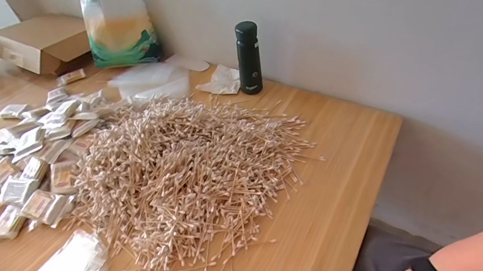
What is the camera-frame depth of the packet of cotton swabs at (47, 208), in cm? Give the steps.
Edges: (30, 196), (70, 211)
Physical size across the line of sight: about 8.9 cm
Size in the image = sqrt((70 - 30)^2 + (211 - 196)^2) = 43 px
Focal length: about 270 px
Depth = focal length * physical size / size in the image = 270 * 8.9 / 43 = 55.9 cm
